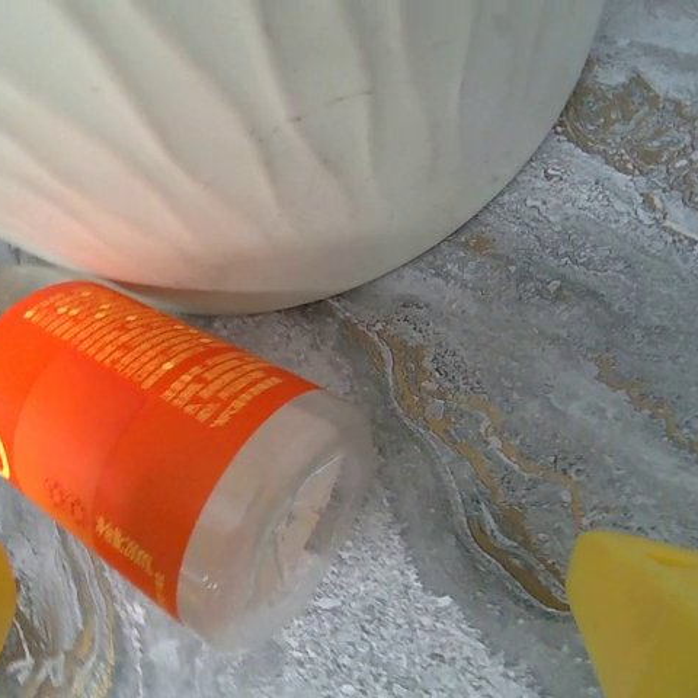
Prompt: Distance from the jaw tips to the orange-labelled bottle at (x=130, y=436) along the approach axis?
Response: 2.4 cm

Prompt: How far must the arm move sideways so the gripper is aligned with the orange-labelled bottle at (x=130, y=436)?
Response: left: 3.1 cm

